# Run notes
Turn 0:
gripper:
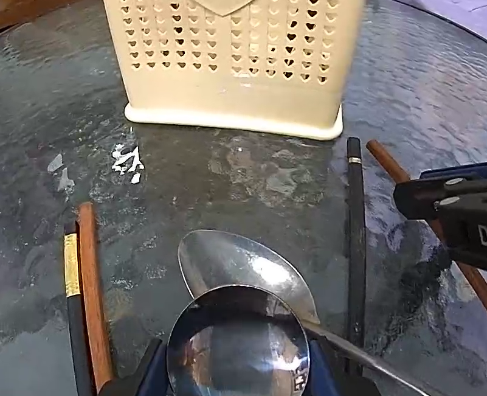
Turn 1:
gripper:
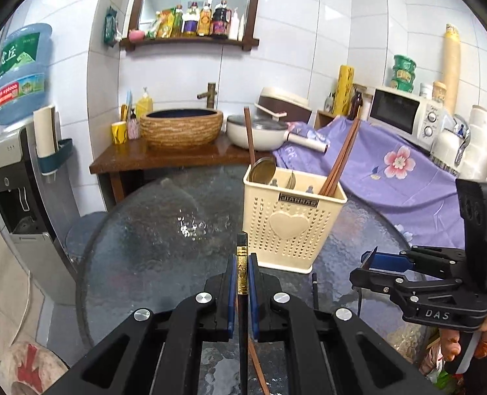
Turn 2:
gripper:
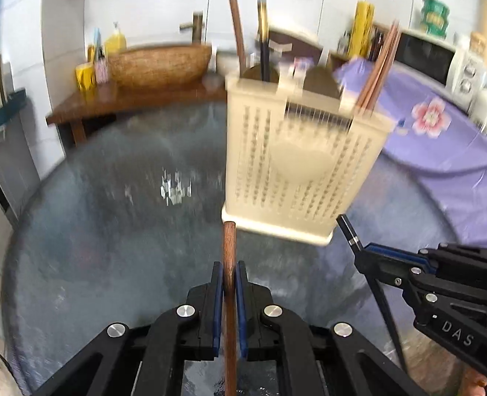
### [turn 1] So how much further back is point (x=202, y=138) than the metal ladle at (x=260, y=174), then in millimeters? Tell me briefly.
About 490 mm.

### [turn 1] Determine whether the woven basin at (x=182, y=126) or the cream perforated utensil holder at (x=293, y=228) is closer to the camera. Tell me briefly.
The cream perforated utensil holder, it seems.

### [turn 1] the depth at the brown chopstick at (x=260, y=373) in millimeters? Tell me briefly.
Looks like 172 mm.

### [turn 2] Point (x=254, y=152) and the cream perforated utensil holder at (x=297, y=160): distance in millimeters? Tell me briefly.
~38 mm

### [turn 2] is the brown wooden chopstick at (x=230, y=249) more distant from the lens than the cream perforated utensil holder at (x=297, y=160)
No.

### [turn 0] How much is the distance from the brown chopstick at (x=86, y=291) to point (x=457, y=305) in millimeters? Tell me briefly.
I get 156 mm.

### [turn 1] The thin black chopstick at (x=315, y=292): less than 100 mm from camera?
No.

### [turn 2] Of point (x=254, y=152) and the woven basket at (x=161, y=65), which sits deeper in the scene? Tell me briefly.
The woven basket at (x=161, y=65) sits farther back.

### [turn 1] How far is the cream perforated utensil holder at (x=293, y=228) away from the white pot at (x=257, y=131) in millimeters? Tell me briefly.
approx 592 mm

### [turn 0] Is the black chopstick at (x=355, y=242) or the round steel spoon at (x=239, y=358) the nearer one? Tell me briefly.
The round steel spoon is closer to the camera.

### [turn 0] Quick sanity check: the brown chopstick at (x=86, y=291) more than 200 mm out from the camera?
No.

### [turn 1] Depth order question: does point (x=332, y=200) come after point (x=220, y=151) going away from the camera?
No.

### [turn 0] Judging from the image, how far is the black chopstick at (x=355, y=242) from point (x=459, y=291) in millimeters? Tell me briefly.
54 mm

